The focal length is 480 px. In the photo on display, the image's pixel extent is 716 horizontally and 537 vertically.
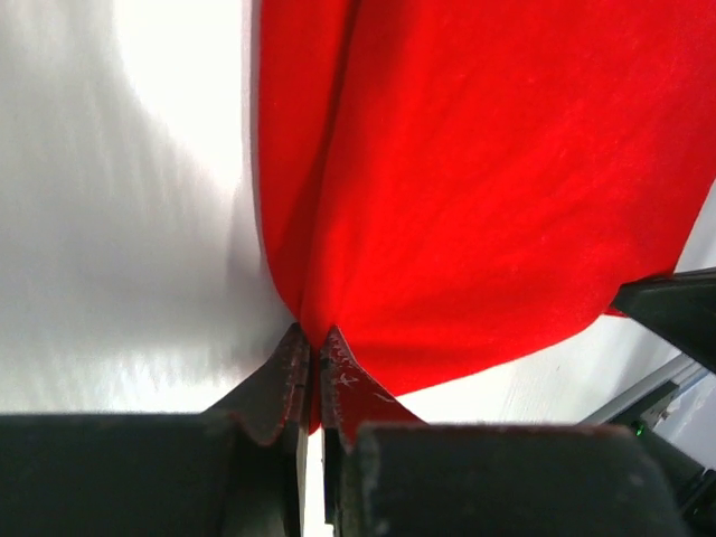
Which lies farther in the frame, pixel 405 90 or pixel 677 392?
pixel 677 392

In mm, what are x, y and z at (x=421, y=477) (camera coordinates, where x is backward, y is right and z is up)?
(-32, 4, -14)

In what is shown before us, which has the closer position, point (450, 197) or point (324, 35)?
point (324, 35)

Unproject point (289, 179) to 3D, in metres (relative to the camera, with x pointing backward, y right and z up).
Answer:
(-0.122, -0.018, 0.023)

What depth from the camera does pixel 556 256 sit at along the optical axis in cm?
21.0

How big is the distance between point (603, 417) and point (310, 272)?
36.9 cm

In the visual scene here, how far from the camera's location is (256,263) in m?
0.13

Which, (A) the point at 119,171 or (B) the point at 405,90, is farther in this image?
(B) the point at 405,90

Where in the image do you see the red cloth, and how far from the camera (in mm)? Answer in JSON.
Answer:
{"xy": [492, 190], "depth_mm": 165}

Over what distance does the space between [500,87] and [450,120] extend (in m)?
0.02

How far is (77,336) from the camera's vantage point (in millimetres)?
106

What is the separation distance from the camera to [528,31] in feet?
0.47

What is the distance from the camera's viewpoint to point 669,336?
0.26 meters

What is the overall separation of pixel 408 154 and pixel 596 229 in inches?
4.81

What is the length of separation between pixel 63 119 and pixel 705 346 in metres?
0.30

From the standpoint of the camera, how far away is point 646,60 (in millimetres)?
184

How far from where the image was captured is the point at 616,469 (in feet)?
0.11

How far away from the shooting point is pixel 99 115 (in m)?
0.09
